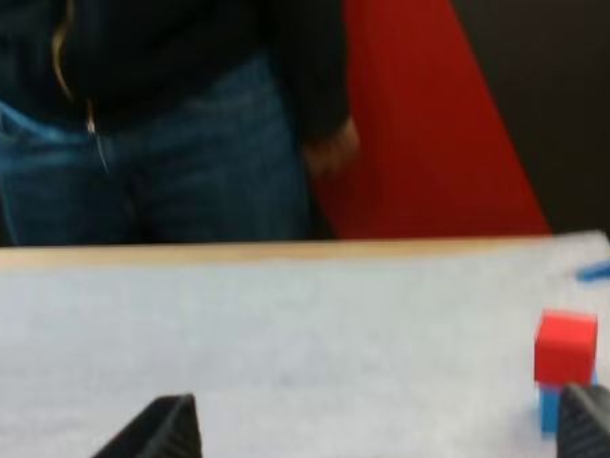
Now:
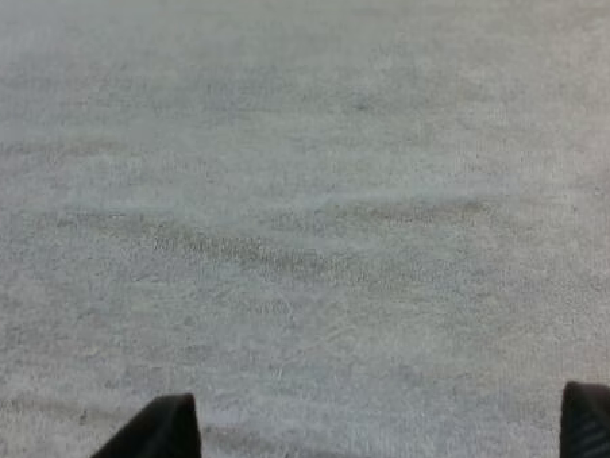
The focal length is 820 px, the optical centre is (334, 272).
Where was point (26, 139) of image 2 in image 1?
[2, 422]
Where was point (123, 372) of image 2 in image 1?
out of view
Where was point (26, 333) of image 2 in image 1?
out of view
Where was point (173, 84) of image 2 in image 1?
[128, 368]
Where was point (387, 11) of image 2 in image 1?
[301, 301]
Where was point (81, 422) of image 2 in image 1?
out of view
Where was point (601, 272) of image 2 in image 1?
out of view
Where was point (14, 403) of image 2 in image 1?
out of view
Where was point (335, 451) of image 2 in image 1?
out of view
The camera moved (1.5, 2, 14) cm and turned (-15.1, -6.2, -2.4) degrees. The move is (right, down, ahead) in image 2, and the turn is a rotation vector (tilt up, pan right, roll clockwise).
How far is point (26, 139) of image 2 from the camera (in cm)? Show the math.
In image 1: (2, 422)
Lens distortion: small
Corrected for the turn = (2, 422) rotated by (15.1, 6.2, 2.4) degrees = (103, 191)
Parallax in x = 103 - 26 = 77 px
Pixels from centre = 103 - 334 = -231 px
Depth = (focal length · move right - pixels from centre · move ahead) / parallax = (820 · 1.5 - (-231) · 14) / 77 = (1230 - (-3234)) / 77 = 4464 / 77 = 58.0 cm
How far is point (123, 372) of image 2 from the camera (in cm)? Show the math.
In image 1: out of view, so can't triangulate
Depth ≈ 41.9 cm
